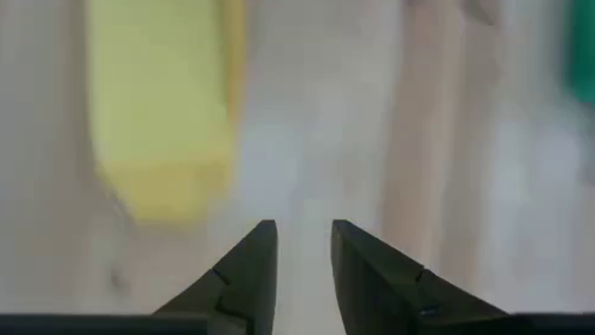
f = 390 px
Tell me the distance from the viewpoint to the spot at pixel 207,253. About 6.4 inches.
the depth at the spot at pixel 406,325? About 2.5 inches.
Tell me the distance from the viewpoint to the spot at pixel 195,117. About 6.4 inches.
From where the camera is, is the spot at pixel 258,331 the more distant one compared to the spot at pixel 37,237? Yes or no? No.
